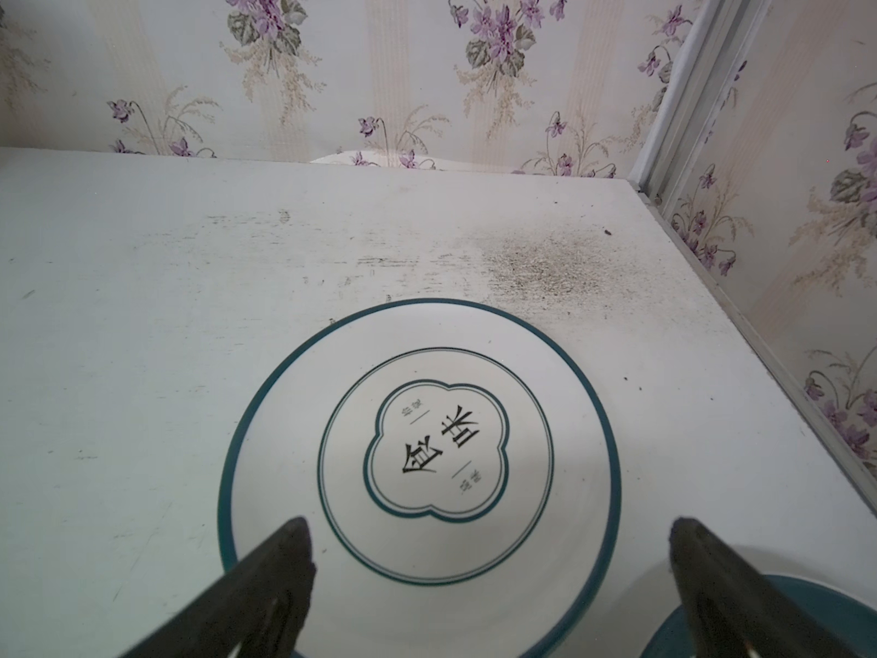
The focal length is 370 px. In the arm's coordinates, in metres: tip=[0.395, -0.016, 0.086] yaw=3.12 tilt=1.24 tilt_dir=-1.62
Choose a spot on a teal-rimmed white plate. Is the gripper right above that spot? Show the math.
Teal-rimmed white plate: at (424, 432)
Going straight down, the gripper lands at: (465, 602)
Error right in the picture ≈ -0.025 m
Error up in the picture ≈ 0.071 m
Picture right, in the arm's axes = (cos(yaw), sin(yaw)) = (cos(3.12), sin(3.12)) = (-1.000, 0.022)
Picture up, in the arm's axes = (-sin(yaw), cos(yaw)) = (-0.022, -1.000)
Move = error right × picture right + error up × picture up = -0.025 × (-1.000, 0.022) + 0.071 × (-0.022, -1.000) = (0.023, -0.072) m
Target = tip + move = (0.395, -0.016) + (0.023, -0.072) = (0.418, -0.088) m
Length of the move = √(0.023² + (-0.072)²) = 0.076 m
Lined up (within 0.02 m)? 0.076 ≥ 0.02, so no
